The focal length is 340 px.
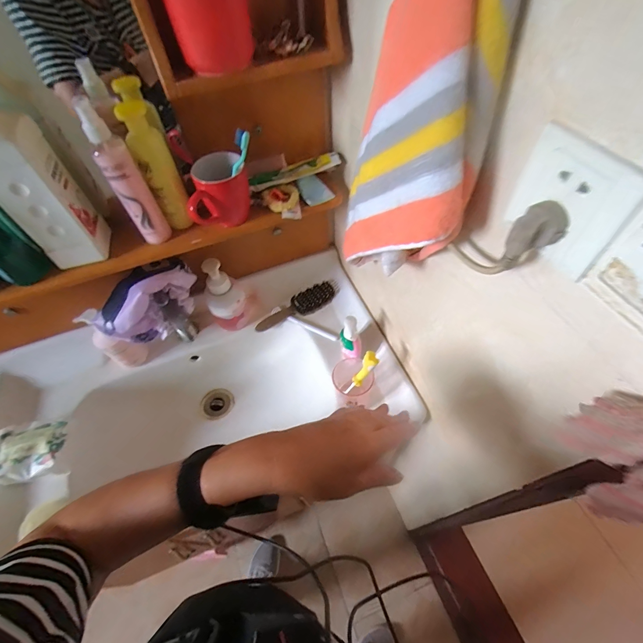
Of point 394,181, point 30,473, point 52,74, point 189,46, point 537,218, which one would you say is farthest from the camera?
point 52,74

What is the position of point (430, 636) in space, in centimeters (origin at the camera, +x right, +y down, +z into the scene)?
(31.7, 92.1, 100.5)

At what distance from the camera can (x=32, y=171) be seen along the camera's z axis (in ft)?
1.358

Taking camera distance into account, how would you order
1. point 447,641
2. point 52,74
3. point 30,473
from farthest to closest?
point 447,641 → point 52,74 → point 30,473

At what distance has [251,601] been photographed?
373mm

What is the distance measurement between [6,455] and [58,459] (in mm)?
79

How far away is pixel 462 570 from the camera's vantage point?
45.71 inches

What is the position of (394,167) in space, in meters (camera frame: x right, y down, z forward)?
(0.070, -0.149, 0.332)

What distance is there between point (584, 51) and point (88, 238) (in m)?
0.618

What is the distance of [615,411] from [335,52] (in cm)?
52.6

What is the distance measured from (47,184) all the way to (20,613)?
45.5 cm

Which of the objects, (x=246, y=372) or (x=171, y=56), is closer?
(x=171, y=56)

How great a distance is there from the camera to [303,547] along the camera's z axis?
3.939 ft

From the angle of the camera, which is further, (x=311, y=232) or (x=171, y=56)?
(x=311, y=232)

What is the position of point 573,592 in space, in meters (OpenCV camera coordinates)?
(0.825, 0.888, 1.127)

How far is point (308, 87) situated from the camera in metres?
0.594

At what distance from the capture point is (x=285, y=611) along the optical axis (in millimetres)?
364

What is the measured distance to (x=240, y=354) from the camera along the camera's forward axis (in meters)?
0.836

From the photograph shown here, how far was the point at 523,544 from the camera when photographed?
4.165 feet

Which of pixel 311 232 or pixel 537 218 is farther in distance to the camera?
pixel 311 232

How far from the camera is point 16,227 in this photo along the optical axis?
0.499 m

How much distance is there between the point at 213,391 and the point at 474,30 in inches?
31.66

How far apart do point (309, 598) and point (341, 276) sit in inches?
39.88
